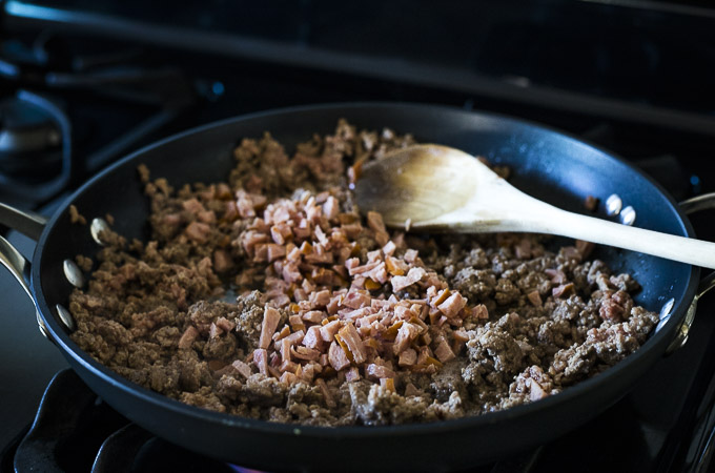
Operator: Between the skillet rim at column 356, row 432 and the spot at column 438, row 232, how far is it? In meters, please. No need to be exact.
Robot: 0.23
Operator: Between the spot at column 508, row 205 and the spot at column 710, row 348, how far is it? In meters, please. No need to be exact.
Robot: 0.15
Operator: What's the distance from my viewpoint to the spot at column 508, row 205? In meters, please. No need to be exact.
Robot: 0.64
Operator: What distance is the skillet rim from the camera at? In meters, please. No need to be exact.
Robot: 0.46
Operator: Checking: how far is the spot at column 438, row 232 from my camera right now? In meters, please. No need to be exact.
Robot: 0.66
